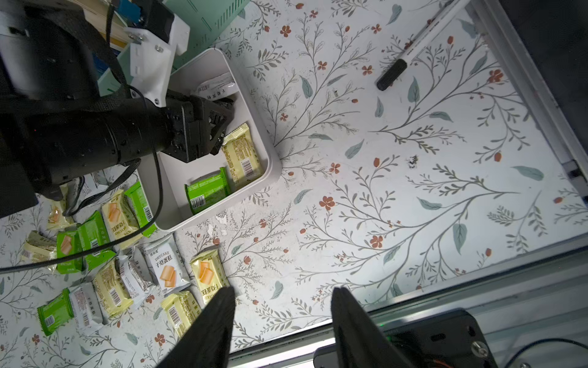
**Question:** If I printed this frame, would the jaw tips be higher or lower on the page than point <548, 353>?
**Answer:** higher

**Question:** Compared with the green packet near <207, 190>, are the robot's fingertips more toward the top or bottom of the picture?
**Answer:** bottom

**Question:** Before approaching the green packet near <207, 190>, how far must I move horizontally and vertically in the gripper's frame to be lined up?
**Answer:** left by 4.7 inches, then down by 2.6 inches

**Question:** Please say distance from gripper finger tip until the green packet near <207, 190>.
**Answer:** 9.9 inches

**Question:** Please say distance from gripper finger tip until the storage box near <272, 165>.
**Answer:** 7.1 inches

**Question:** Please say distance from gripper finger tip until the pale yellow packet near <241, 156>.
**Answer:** 9.2 inches

